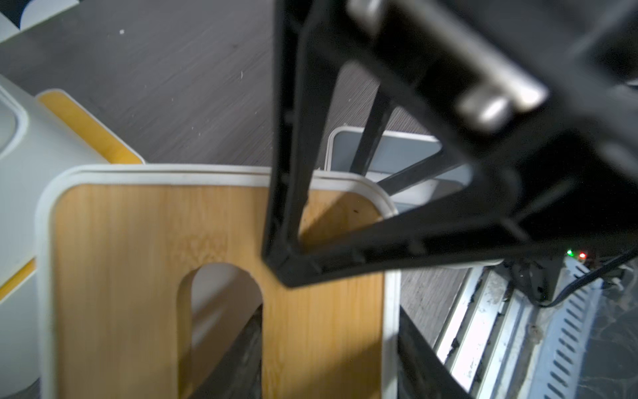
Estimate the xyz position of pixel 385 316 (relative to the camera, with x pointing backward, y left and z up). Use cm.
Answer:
(-6.7, -1.8, -3.5)

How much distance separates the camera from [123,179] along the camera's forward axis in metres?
0.070

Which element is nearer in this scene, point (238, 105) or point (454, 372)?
point (454, 372)

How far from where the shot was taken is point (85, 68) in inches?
12.84

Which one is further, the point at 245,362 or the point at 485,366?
the point at 485,366

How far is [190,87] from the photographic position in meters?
0.328

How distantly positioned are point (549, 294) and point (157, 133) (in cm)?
50.9

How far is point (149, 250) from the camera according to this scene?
0.069m

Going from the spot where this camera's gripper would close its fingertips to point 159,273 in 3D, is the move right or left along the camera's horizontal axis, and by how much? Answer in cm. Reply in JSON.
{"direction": "left", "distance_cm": 5.1}

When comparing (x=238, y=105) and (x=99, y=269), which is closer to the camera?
(x=99, y=269)

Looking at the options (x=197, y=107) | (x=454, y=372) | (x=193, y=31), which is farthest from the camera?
(x=193, y=31)

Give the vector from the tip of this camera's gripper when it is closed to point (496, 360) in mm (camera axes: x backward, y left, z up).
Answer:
(-134, -176, -112)

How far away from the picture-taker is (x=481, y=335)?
0.238 m

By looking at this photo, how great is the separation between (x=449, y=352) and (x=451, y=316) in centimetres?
3.3

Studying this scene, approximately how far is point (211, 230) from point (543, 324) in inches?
13.69

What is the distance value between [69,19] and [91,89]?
0.159m

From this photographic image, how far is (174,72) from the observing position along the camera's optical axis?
336 mm

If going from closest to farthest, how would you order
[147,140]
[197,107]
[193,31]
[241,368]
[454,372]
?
[241,368] < [454,372] < [147,140] < [197,107] < [193,31]

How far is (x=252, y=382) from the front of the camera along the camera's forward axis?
0.071m

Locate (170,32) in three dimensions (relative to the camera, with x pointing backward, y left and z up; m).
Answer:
(-0.365, 0.254, 0.244)

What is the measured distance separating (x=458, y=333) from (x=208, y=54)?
1.608 ft

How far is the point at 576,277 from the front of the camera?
260mm

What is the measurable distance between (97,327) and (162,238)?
0.102 feet

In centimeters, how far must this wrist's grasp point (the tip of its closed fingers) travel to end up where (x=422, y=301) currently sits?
19.6

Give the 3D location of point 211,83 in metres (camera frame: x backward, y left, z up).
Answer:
(-0.334, 0.171, 0.152)

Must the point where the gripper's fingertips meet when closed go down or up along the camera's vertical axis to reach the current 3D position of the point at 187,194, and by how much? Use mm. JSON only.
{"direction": "up", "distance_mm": 50}

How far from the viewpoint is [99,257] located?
0.069m
